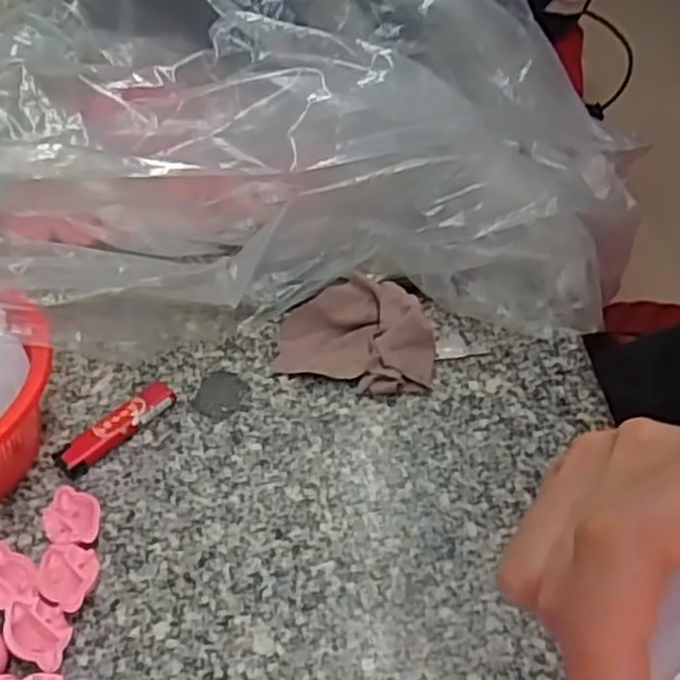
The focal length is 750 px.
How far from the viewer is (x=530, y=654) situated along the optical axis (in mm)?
351

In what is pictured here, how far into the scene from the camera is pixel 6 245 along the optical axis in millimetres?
411

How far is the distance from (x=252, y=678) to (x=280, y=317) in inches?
8.91

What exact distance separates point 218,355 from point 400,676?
0.224m

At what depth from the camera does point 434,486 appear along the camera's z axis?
414 mm

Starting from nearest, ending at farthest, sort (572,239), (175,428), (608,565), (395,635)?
(608,565)
(395,635)
(175,428)
(572,239)

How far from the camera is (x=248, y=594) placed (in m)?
0.369

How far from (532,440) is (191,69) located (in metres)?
0.299

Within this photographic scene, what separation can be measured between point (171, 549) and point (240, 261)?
16.9 centimetres

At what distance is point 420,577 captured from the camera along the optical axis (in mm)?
376

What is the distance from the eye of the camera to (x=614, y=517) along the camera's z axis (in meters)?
0.157

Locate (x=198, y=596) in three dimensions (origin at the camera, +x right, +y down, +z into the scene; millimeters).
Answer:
(-70, 126, 368)

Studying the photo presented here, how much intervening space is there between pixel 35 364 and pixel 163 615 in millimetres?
142

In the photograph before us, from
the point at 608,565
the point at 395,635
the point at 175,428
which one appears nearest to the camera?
the point at 608,565

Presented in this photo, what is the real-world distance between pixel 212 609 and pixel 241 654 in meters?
0.027

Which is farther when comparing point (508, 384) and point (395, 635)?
point (508, 384)

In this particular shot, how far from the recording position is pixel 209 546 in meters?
0.387

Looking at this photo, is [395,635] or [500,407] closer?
[395,635]

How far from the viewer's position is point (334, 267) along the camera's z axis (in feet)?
1.522

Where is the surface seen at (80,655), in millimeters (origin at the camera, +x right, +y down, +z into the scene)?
(-121, 147, 347)

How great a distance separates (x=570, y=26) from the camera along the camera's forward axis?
1.411 meters

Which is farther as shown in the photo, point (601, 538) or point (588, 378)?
point (588, 378)

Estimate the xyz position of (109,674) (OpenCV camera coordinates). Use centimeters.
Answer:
(-10.5, 15.3, 34.1)
